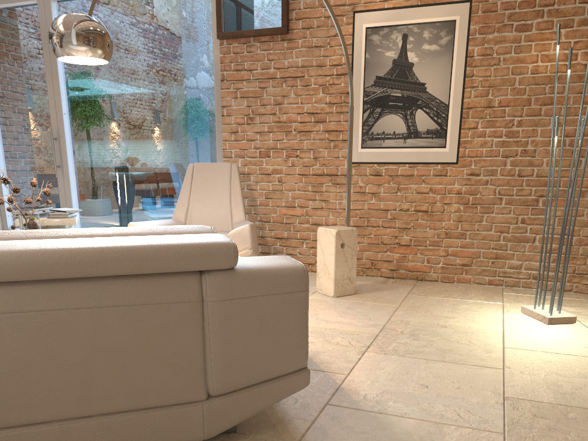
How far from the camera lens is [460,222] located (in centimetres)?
443

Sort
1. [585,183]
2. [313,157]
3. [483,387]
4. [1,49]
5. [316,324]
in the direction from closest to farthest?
[483,387] < [316,324] < [585,183] < [313,157] < [1,49]

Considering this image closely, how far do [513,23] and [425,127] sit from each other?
0.93 m

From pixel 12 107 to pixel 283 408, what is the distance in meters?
5.49

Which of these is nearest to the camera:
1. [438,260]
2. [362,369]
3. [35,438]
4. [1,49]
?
[35,438]

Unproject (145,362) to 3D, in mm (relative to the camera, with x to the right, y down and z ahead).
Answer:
(-472, 445, 1611)

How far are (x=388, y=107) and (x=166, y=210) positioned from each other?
8.11 ft

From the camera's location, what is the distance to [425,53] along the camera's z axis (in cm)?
443

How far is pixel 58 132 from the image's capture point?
588 centimetres

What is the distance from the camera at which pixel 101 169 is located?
5.81 metres

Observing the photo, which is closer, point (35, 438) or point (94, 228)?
point (35, 438)

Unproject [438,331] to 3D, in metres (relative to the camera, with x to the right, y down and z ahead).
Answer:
(0.88, 0.67, 3.12)

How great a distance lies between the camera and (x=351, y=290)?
4.04 m

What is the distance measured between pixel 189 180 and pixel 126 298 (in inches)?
131

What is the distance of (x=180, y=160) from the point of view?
214 inches

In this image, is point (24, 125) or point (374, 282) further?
point (24, 125)

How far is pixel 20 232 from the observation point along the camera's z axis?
1725 mm

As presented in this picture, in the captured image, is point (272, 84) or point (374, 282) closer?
point (374, 282)

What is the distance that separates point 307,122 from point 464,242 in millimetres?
1709

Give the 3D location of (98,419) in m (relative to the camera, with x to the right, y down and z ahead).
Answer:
(-0.62, 0.62, 1.58)

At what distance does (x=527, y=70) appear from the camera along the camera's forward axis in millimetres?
4190

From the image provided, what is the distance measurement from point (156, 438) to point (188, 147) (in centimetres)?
406

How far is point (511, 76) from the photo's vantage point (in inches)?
167
